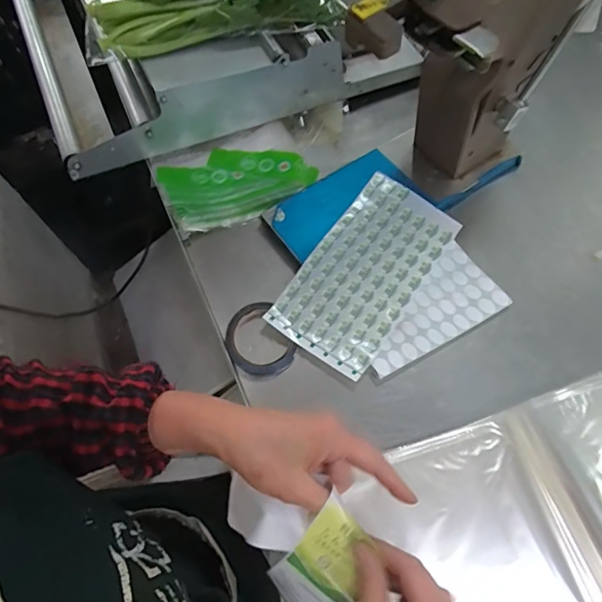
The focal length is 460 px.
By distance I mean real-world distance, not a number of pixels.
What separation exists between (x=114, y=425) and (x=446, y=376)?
1.271 ft

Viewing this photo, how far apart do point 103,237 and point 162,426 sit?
3.209 feet

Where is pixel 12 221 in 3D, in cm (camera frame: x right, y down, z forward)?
(-57.9, -16.0, 92.3)

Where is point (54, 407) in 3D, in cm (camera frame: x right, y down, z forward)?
(-18.2, 7.9, 33.9)

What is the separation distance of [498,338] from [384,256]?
17.7cm

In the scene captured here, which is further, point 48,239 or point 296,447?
point 48,239

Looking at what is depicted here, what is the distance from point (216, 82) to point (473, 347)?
1.552 feet

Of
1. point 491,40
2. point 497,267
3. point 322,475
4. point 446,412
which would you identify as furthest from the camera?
point 497,267

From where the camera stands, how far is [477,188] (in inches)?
26.12

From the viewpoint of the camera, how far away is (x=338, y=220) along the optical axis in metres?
0.623

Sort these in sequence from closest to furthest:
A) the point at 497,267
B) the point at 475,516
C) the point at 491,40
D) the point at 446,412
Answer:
the point at 491,40 → the point at 475,516 → the point at 446,412 → the point at 497,267

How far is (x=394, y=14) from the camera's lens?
17.25 inches

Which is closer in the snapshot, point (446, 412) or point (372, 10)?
point (372, 10)

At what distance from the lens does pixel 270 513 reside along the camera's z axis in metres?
0.339

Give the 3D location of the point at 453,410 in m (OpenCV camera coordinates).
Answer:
(0.179, 0.128, 0.540)

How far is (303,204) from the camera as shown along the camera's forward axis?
0.635 metres

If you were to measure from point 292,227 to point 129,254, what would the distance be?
2.559 feet

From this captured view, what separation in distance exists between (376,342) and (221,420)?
0.905ft

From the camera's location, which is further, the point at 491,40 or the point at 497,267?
the point at 497,267

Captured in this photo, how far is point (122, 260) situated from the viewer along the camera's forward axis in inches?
49.47

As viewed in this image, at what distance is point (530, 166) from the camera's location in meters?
0.694

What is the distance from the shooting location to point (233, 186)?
65.3cm

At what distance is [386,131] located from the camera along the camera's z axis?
730 millimetres
